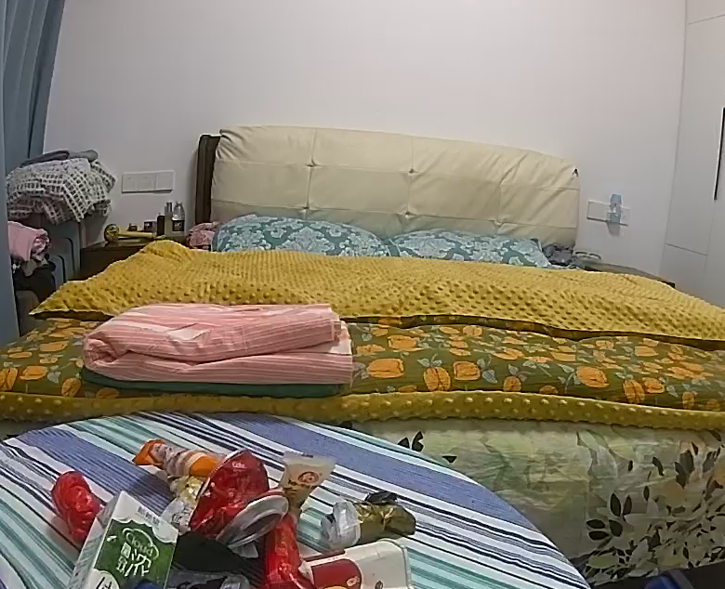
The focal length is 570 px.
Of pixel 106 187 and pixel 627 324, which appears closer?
pixel 627 324

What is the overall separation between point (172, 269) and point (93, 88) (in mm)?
1722

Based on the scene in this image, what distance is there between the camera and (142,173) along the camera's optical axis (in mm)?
2600

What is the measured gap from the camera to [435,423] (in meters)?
0.736

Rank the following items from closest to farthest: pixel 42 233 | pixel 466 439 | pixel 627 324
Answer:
1. pixel 466 439
2. pixel 627 324
3. pixel 42 233

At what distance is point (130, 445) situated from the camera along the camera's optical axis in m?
0.587

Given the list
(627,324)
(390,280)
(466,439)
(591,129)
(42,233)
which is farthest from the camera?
(591,129)

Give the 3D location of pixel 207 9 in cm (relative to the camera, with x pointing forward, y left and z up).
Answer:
(247.9, 74.8, 142.1)

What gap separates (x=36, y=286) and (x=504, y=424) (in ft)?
6.694

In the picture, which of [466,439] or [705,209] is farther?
[705,209]

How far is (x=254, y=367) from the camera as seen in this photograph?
0.673 m

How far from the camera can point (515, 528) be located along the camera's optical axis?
1.552 feet

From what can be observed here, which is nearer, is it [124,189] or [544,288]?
[544,288]

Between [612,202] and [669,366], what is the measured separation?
2.117m

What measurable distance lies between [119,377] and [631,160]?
2.837 metres

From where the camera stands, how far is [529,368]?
768mm

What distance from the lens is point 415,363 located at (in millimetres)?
767

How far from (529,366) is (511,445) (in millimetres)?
116

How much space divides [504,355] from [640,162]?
97.42 inches

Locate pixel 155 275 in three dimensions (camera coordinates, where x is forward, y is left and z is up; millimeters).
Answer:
(1285, 481, 61)

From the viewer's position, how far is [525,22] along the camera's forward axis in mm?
2596

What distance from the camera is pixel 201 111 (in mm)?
2568

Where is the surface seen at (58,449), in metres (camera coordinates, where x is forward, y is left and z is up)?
(0.558, 0.343, -0.154)
